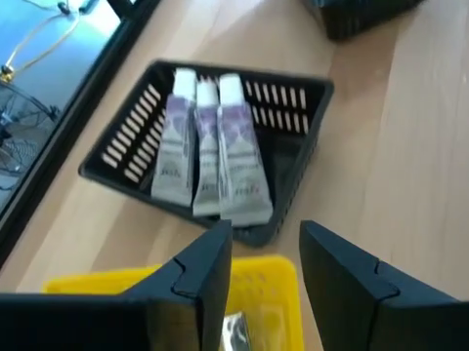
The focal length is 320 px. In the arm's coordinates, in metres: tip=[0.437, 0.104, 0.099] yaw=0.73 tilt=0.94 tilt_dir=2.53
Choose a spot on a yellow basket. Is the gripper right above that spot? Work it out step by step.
Yellow basket: at (252, 292)
Spot straight below the gripper: (287, 267)
Error right in the picture ≈ -0.025 m
Error up in the picture ≈ -0.003 m
Picture right, in the arm's axes = (cos(yaw), sin(yaw)) = (cos(0.73), sin(0.73)) = (0.745, 0.667)
Picture up, in the arm's axes = (-sin(yaw), cos(yaw)) = (-0.667, 0.745)
Move = error right · picture right + error up · picture up = -0.025 · (0.745, 0.667) + (-0.003) · (-0.667, 0.745) = (-0.017, -0.019) m
New position = tip + move = (0.437, 0.104) + (-0.017, -0.019) = (0.420, 0.085) m
Length of the move = √((-0.017)² + (-0.019)²) = 0.025 m
Lined up (within 0.02 m)? 0.025 ≥ 0.02, so no
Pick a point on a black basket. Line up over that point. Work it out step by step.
Black basket: at (119, 146)
Spot straight below the gripper: (287, 267)
Error right in the picture ≈ -0.125 m
Error up in the picture ≈ 0.111 m
Picture right, in the arm's axes = (cos(yaw), sin(yaw)) = (cos(0.73), sin(0.73)) = (0.745, 0.667)
Picture up, in the arm's axes = (-sin(yaw), cos(yaw)) = (-0.667, 0.745)
Move = error right · picture right + error up · picture up = -0.125 · (0.745, 0.667) + 0.111 · (-0.667, 0.745) = (-0.167, -0.001) m
New position = tip + move = (0.437, 0.104) + (-0.167, -0.001) = (0.270, 0.103) m
Length of the move = √((-0.167)² + (-0.001)²) = 0.167 m
Already lined up (within 0.02 m)? 0.167 ≥ 0.02, so no
